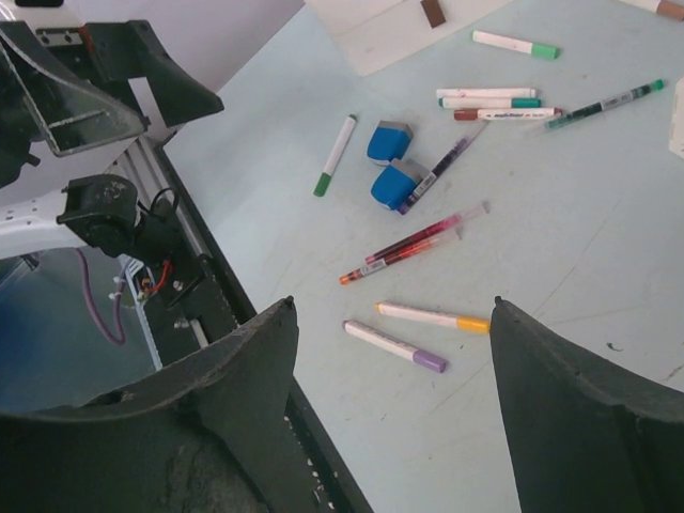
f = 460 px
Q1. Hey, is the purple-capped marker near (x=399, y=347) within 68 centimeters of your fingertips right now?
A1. yes

